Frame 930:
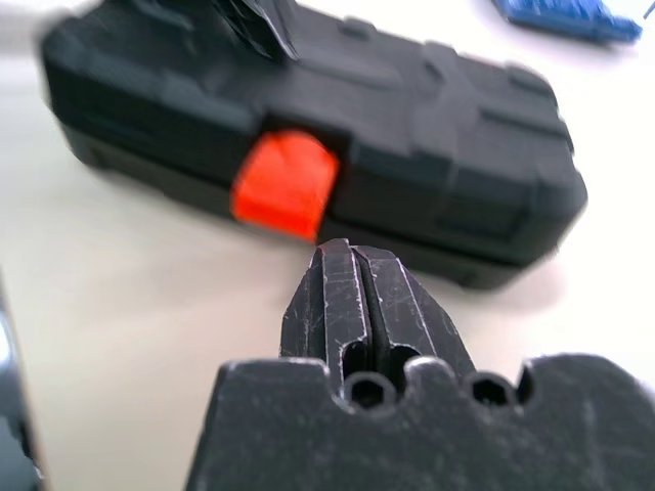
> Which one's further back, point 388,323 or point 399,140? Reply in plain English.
Comparing point 388,323 with point 399,140, the object at greater depth is point 399,140.
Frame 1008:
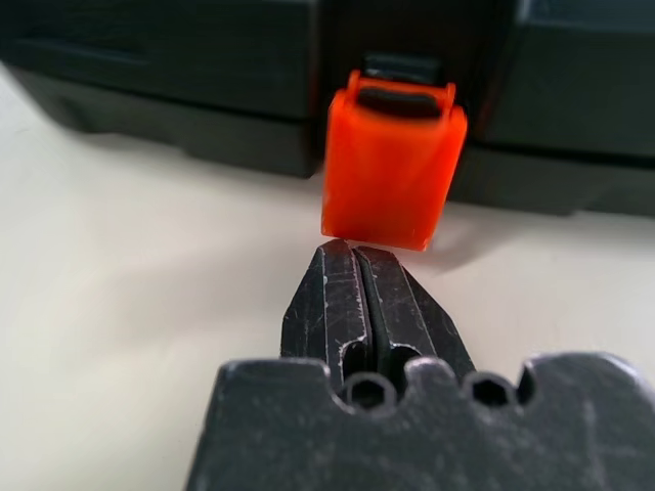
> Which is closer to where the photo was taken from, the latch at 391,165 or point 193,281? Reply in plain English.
Comparing the latch at 391,165 with point 193,281, the nearer to the camera is the latch at 391,165.
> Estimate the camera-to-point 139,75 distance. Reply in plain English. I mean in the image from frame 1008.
Looking through the camera, point 139,75 is about 91 mm away.
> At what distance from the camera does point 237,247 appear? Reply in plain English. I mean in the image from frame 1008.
From where the picture was taken, point 237,247 is about 104 mm away.
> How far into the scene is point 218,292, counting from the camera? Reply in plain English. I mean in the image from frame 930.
The estimated depth of point 218,292 from the camera is 169 mm.
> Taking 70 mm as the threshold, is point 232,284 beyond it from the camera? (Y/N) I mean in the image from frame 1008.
Y
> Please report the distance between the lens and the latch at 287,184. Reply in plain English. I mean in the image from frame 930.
The depth of the latch at 287,184 is 141 mm.
